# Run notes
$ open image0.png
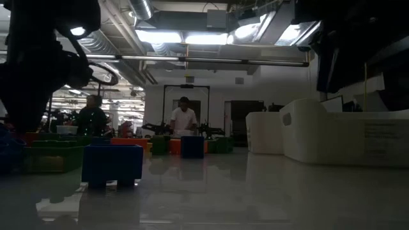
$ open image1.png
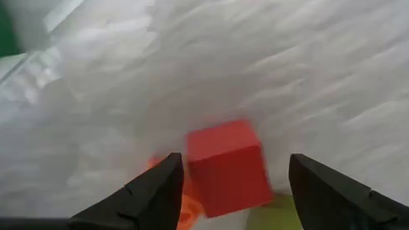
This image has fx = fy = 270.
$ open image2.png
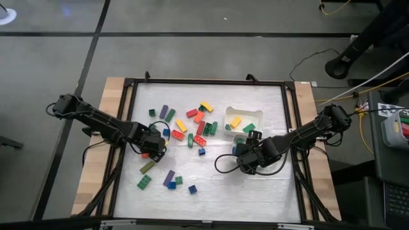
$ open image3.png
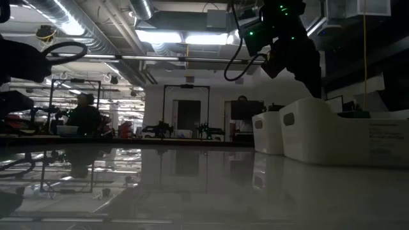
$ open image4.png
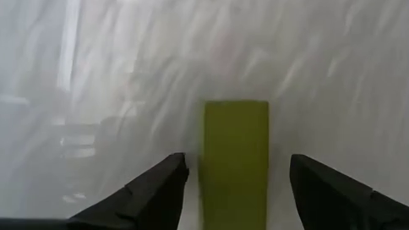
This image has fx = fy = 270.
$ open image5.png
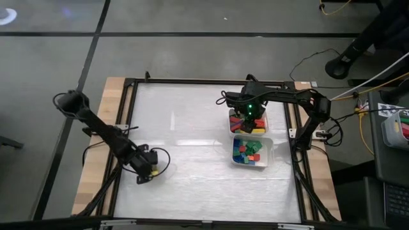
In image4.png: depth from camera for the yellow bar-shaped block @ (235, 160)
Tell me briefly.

Approximately 102 mm.

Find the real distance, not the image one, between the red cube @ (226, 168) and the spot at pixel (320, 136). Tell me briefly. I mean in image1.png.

Looks like 63 mm.

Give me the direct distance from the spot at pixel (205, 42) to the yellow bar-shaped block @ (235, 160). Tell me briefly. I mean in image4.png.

Somewhere around 47 mm.

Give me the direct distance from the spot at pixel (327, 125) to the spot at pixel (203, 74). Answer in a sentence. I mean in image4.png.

It's about 58 mm.

